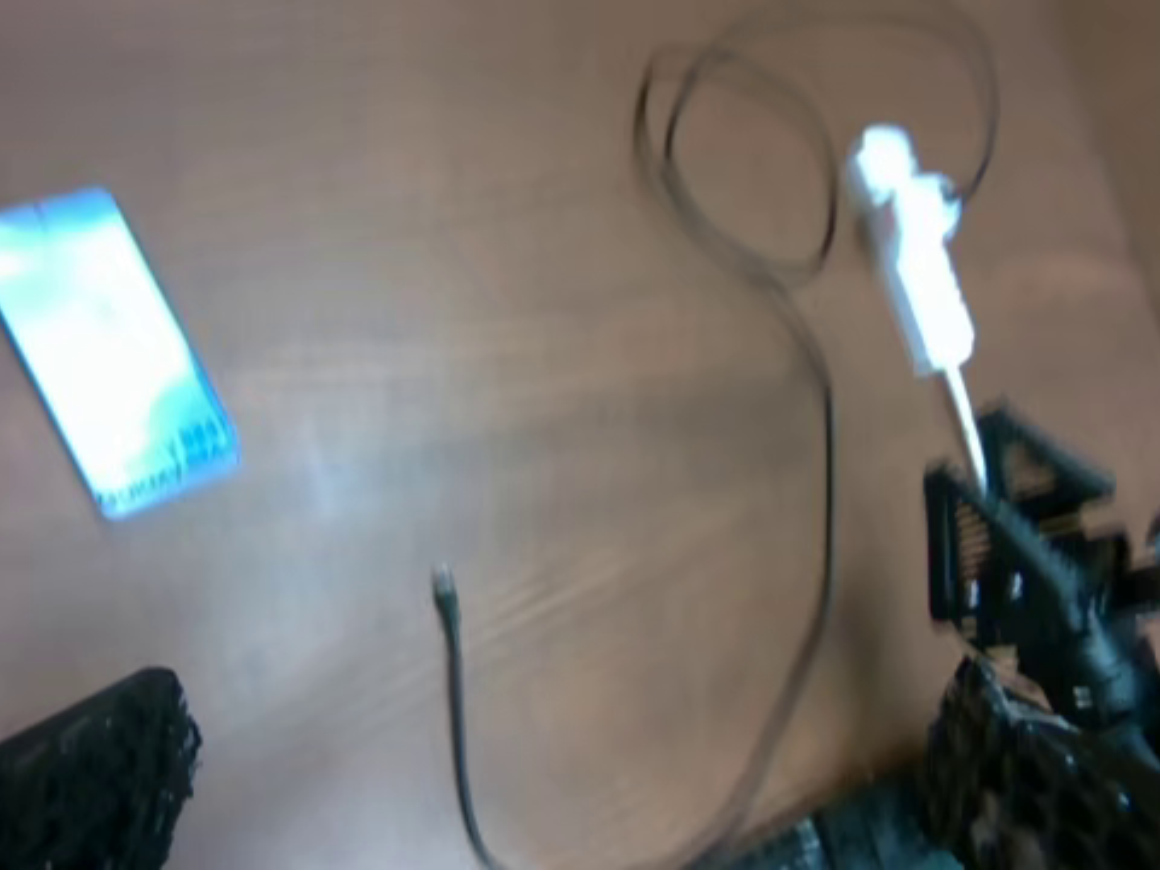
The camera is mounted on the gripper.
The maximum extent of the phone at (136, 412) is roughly 17.9 centimetres.
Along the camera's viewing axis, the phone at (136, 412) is 42.2 centimetres out.
